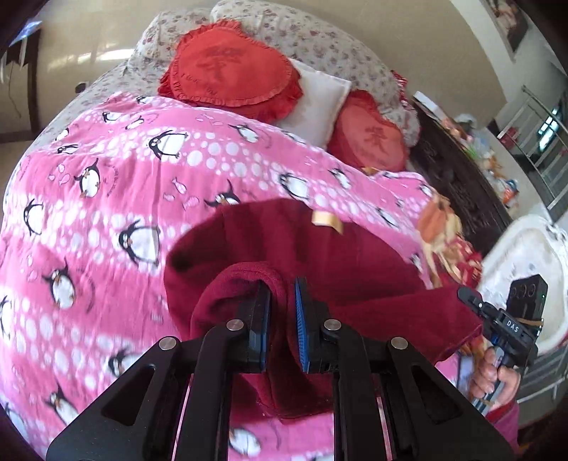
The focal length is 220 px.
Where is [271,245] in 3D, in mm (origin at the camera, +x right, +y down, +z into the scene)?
(-10, 14, 222)

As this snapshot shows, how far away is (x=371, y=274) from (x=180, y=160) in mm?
284

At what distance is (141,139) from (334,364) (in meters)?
0.320

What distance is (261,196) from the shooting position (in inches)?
10.98

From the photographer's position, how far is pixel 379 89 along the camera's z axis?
742 mm

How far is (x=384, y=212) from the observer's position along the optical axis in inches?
15.13

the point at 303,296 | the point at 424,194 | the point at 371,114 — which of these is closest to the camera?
the point at 303,296

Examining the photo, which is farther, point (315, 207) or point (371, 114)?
point (371, 114)

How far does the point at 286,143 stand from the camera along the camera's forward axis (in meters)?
0.361

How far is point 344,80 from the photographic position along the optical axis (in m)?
0.665

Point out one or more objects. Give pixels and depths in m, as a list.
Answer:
- pink penguin blanket [107,199]: 0.192 m
- white pillow [312,96]: 0.605 m
- tan label [327,220]: 0.287 m
- dark red fleece garment [320,262]: 0.250 m

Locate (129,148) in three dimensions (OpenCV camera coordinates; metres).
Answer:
(-0.203, -0.111, 0.225)

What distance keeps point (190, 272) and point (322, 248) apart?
0.155 meters

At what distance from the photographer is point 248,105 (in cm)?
50.6

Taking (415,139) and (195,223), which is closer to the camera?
(195,223)

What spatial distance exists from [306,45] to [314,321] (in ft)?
2.861

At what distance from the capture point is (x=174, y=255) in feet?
0.569

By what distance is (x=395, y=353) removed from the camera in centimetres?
6.5
